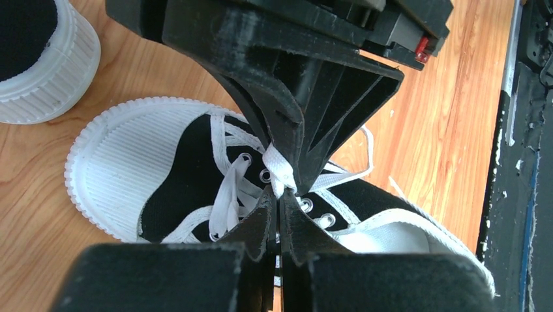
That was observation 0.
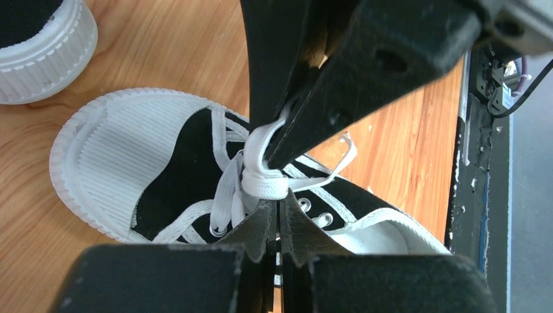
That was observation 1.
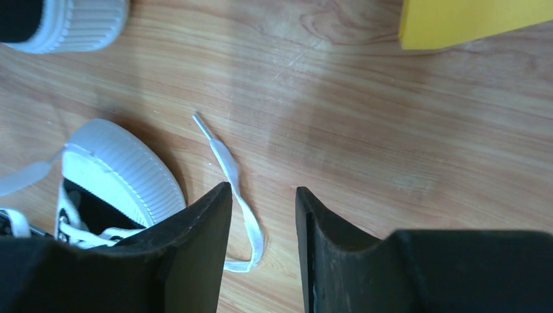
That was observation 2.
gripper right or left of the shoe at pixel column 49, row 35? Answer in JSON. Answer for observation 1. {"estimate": "right"}
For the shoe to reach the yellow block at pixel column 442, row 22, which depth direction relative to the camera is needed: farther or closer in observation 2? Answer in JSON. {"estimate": "closer"}
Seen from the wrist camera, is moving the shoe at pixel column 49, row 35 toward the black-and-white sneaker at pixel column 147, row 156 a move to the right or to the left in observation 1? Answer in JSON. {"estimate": "right"}
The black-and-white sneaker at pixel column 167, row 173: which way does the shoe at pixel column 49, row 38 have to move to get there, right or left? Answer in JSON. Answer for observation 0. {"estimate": "right"}
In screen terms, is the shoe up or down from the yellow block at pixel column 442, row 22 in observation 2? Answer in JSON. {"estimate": "down"}
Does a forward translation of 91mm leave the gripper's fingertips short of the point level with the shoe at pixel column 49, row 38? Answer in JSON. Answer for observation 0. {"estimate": false}
